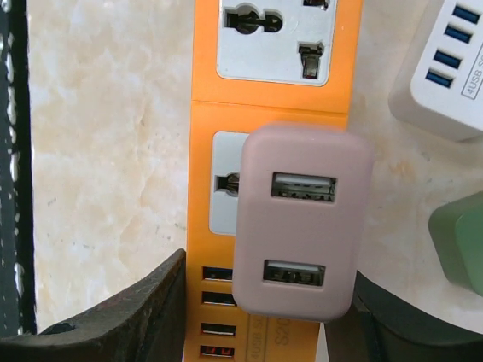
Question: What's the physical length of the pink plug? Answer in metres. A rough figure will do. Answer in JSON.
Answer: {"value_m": 0.05}

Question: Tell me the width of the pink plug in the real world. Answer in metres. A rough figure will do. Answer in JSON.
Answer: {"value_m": 0.03}

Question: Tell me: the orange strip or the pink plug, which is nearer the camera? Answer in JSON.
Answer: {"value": "pink plug"}

